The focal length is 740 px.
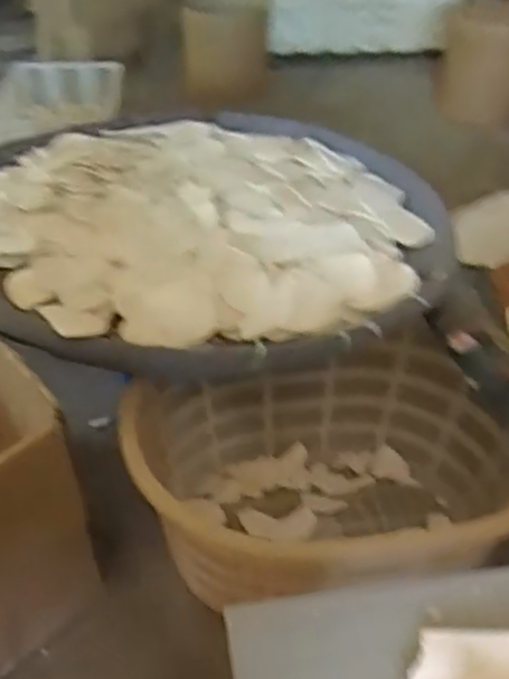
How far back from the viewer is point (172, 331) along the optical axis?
103.1 centimetres

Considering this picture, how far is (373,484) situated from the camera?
4.013 ft

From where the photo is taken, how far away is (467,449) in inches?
47.77

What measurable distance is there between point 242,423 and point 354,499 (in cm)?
22.4

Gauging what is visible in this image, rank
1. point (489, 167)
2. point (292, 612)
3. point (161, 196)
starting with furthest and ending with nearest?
point (489, 167), point (161, 196), point (292, 612)

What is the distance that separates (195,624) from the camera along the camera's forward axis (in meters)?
0.967

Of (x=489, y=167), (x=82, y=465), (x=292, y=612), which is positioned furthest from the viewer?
(x=489, y=167)

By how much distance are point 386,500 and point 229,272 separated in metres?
0.453

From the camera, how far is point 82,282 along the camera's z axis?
1084 mm

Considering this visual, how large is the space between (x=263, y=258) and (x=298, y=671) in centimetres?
77.8

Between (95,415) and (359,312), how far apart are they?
1.784ft

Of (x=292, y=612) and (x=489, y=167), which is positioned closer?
(x=292, y=612)

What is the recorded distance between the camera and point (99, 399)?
1.333m

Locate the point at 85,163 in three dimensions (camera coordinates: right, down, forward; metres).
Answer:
(-0.342, -0.342, 1.477)

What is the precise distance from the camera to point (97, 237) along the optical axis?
1184 millimetres

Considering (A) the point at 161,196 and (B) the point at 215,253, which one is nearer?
(B) the point at 215,253

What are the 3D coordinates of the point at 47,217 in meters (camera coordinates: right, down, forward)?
(-0.364, -0.207, 1.277)

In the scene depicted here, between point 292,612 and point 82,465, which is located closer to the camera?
point 292,612

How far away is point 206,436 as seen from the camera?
1.210m

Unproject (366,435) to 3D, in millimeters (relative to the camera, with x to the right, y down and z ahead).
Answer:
(183, 167, 1256)

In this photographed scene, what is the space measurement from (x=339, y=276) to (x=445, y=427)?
1.034ft

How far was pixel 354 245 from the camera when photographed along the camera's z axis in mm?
1155

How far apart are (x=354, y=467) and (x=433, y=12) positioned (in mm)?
1910
